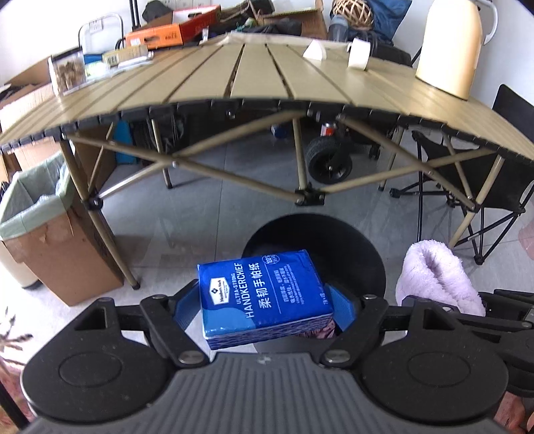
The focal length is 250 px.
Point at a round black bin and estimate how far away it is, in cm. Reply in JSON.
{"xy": [334, 240], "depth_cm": 44.9}
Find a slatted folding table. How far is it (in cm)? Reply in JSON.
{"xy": [254, 77], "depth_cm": 26.2}
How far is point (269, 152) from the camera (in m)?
1.077
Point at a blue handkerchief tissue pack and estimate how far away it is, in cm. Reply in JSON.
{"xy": [260, 294], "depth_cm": 13.0}
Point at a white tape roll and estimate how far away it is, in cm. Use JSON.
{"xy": [359, 57], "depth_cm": 36.2}
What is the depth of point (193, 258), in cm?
68.5
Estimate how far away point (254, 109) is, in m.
0.209
